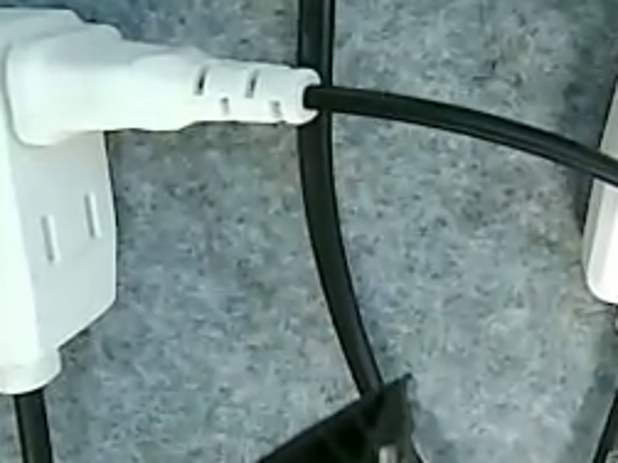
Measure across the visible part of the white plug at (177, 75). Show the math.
True size: about 4.5 cm
Opposite edges: (6, 91), (286, 66)
Size in the image = sqrt((286 - 6)^2 + (91 - 66)^2) = 281 px
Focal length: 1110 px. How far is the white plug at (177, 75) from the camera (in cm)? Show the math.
Distance from the camera = focal length * true size / size in the image = 1110 * 4.5 / 281 = 17.8 cm
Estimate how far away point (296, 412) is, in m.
0.225
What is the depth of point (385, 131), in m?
0.203
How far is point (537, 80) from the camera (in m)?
0.196
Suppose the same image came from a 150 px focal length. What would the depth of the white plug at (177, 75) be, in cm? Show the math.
Distance from the camera = focal length * true size / size in the image = 150 * 4.5 / 281 = 2.4 cm
